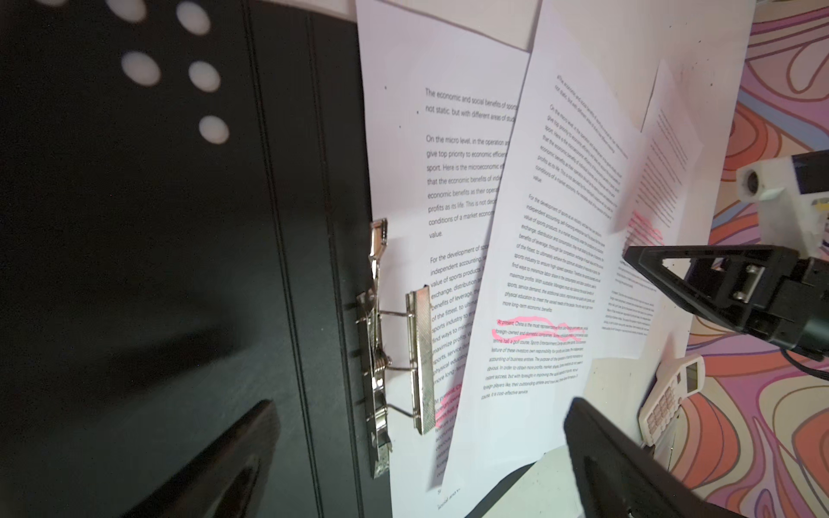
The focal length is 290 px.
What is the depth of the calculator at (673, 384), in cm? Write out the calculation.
Physical size ≈ 14.6 cm
Opposite edges: (639, 425), (698, 355)
Apparent size = sqrt((698 - 639)^2 + (425 - 355)^2) = 92 px
Depth = focal length * physical size / apparent size = 290 * 14.6 / 92 = 46.0 cm
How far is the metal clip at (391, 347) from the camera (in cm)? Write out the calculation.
Physical size ≈ 3.3 cm
Opposite edges: (361, 348), (432, 346)
Apparent size = sqrt((432 - 361)^2 + (348 - 346)^2) = 71 px
Depth = focal length * physical size / apparent size = 290 * 3.3 / 71 = 13.5 cm
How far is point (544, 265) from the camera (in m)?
0.22
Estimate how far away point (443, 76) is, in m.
0.14
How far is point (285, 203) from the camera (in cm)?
11.1
